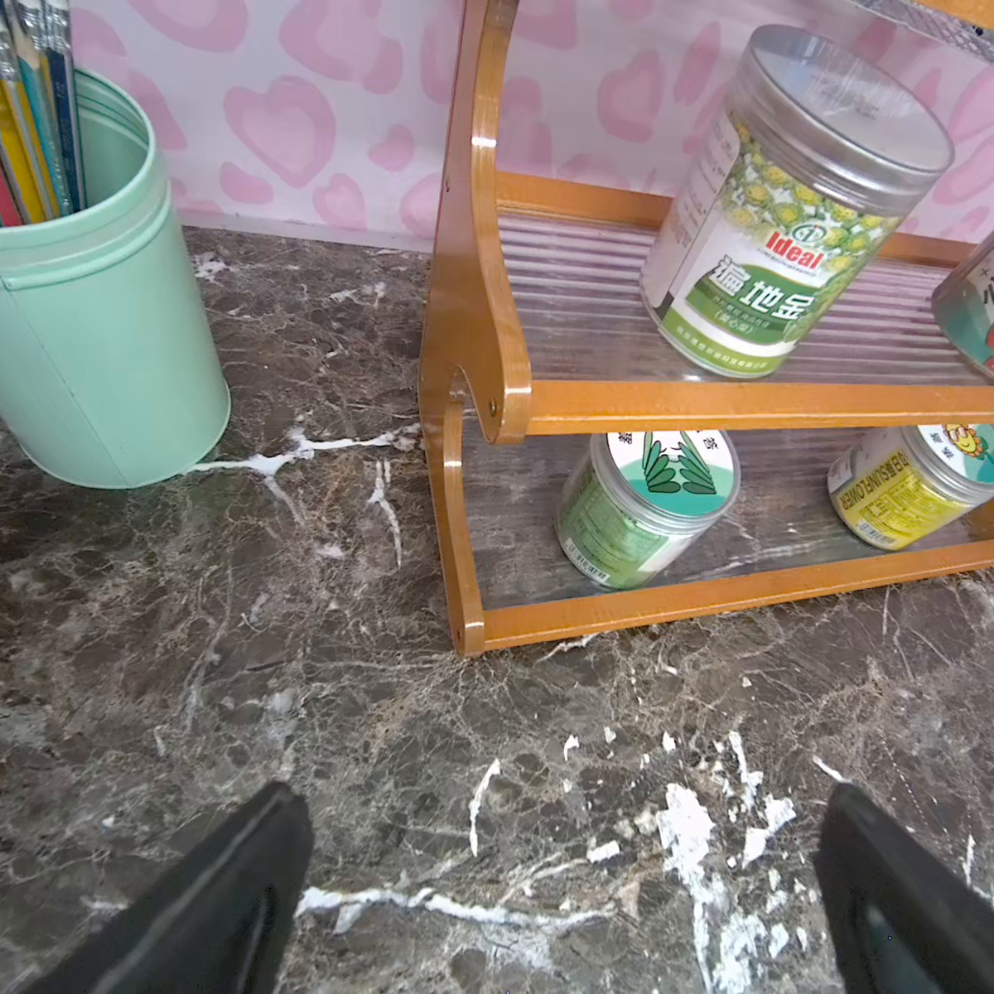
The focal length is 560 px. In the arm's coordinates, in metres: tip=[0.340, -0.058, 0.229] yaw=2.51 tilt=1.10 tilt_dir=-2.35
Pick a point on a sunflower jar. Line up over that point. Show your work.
Sunflower jar: at (828, 150)
Where the gripper would land: (437, 874)
Error right in the image ≈ 0.081 m
Error up in the image ≈ 0.178 m
Image right, in the arm's axes = (cos(yaw), sin(yaw)) = (cos(2.51), sin(2.51)) = (-0.807, 0.590)
Image up, in the arm's axes = (-sin(yaw), cos(yaw)) = (-0.590, -0.807)
Move = error right × image right + error up × image up = 0.081 × (-0.807, 0.590) + 0.178 × (-0.590, -0.807) = (-0.170, -0.096) m
Goal = tip + move = (0.340, -0.058) + (-0.170, -0.096) = (0.170, -0.154) m
Length of the move = √((-0.170)² + (-0.096)²) = 0.195 m
Lined up before the move (within 0.02 m)? 0.195 ≥ 0.02, so no
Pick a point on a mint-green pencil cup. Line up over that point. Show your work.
Mint-green pencil cup: at (66, 316)
Where the gripper would land: (437, 874)
Error right in the image ≈ -0.176 m
Error up in the image ≈ 0.166 m
Image right, in the arm's axes = (cos(yaw), sin(yaw)) = (cos(2.51), sin(2.51)) = (-0.807, 0.590)
Image up, in the arm's axes = (-sin(yaw), cos(yaw)) = (-0.590, -0.807)
Move = error right × image right + error up × image up = -0.176 × (-0.807, 0.590) + 0.166 × (-0.590, -0.807) = (0.044, -0.238) m
Goal = tip + move = (0.340, -0.058) + (0.044, -0.238) = (0.384, -0.296) m
Length of the move = √(0.044² + (-0.238)²) = 0.242 m
Lined up before the move (within 0.02 m)? 0.242 ≥ 0.02, so no
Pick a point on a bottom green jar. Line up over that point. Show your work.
Bottom green jar: at (652, 484)
Where the gripper would land: (437, 874)
Error right in the image ≈ 0.080 m
Error up in the image ≈ 0.154 m
Image right, in the arm's axes = (cos(yaw), sin(yaw)) = (cos(2.51), sin(2.51)) = (-0.807, 0.590)
Image up, in the arm's axes = (-sin(yaw), cos(yaw)) = (-0.590, -0.807)
Move = error right × image right + error up × image up = 0.080 × (-0.807, 0.590) + 0.154 × (-0.590, -0.807) = (-0.155, -0.077) m
Goal = tip + move = (0.340, -0.058) + (-0.155, -0.077) = (0.185, -0.135) m
Length of the move = √((-0.155)² + (-0.077)²) = 0.173 m
Lined up before the move (within 0.02 m)? 0.173 ≥ 0.02, so no
